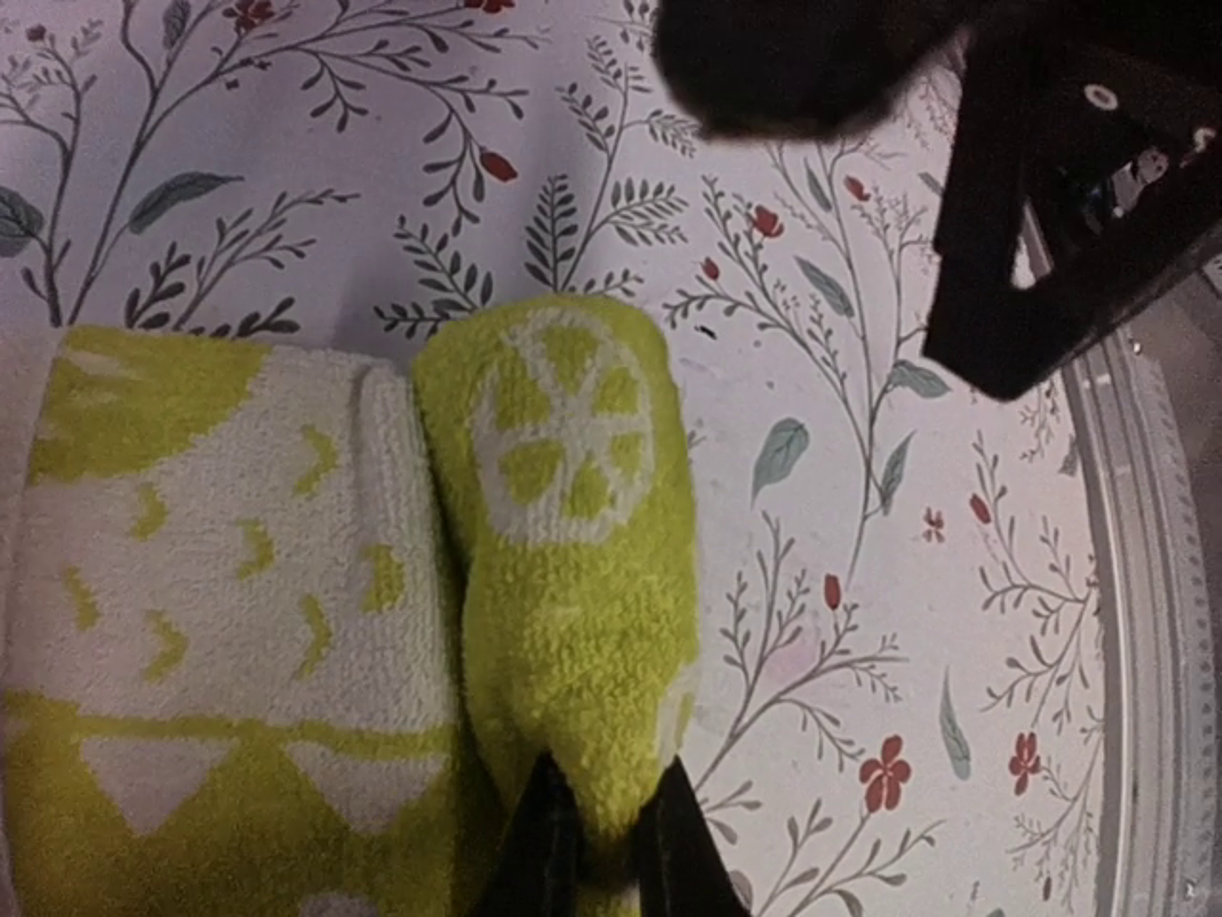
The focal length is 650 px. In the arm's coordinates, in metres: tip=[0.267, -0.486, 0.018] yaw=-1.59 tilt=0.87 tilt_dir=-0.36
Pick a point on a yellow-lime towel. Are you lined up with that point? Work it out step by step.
Yellow-lime towel: pixel (212, 612)
Spot straight below the gripper: (570, 765)
Error right in the image ≈ -0.060 m
Error up in the image ≈ 0.022 m
Image right, in the arm's axes = (cos(yaw), sin(yaw)) = (cos(-1.59), sin(-1.59)) = (-0.019, -1.000)
Image up, in the arm's axes = (-sin(yaw), cos(yaw)) = (1.000, -0.019)
Move = error right · image right + error up · image up = -0.060 · (-0.019, -1.000) + 0.022 · (1.000, -0.019) = (0.023, 0.060) m
New position = tip + move = (0.267, -0.486) + (0.023, 0.060) = (0.290, -0.426) m
Length of the move = √(0.023² + 0.060²) = 0.064 m
Lined up (within 0.02 m)? 0.064 ≥ 0.02, so no
